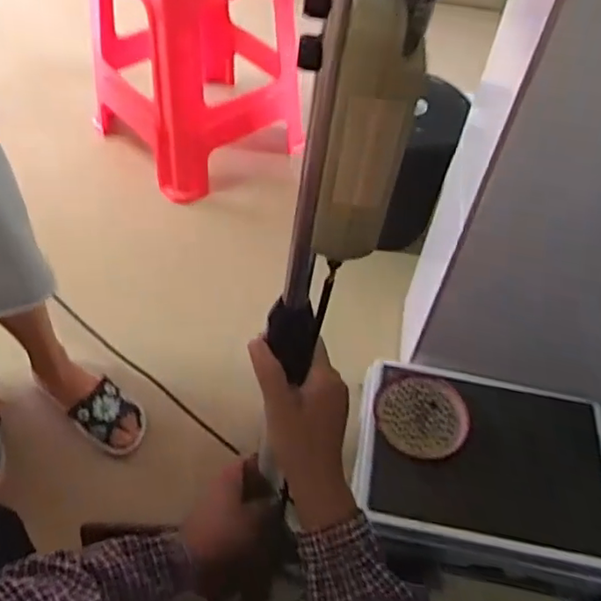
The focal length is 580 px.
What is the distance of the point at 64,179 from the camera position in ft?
6.62

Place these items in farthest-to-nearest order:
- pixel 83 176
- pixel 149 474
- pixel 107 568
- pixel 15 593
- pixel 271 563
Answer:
1. pixel 83 176
2. pixel 149 474
3. pixel 271 563
4. pixel 107 568
5. pixel 15 593

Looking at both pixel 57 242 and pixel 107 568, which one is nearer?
pixel 107 568

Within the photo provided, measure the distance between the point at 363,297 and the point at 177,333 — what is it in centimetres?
114.8

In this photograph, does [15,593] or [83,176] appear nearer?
[15,593]

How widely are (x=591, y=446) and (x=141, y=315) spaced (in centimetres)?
164.8

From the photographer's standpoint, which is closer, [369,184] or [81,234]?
[369,184]

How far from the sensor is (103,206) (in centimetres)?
205.1

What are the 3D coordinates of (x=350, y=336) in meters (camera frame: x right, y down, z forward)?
(0.100, 0.073, 1.172)

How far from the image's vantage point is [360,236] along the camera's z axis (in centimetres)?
32.5

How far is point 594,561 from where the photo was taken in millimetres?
819

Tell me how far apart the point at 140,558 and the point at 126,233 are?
1.74 m

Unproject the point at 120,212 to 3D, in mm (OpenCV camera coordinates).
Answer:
(-632, -311, 2050)

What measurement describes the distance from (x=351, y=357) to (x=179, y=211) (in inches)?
42.94

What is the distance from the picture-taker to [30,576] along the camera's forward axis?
1.320 feet

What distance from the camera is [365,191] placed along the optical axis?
0.30 metres

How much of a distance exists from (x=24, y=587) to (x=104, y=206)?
1809mm

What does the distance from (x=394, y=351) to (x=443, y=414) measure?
24.3 centimetres

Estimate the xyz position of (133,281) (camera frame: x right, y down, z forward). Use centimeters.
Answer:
(-61.3, -6.9, 213.3)

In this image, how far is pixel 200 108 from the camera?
118.8cm

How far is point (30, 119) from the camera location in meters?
1.92

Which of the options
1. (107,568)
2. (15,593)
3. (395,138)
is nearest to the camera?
(395,138)

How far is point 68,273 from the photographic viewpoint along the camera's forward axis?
83.85 inches
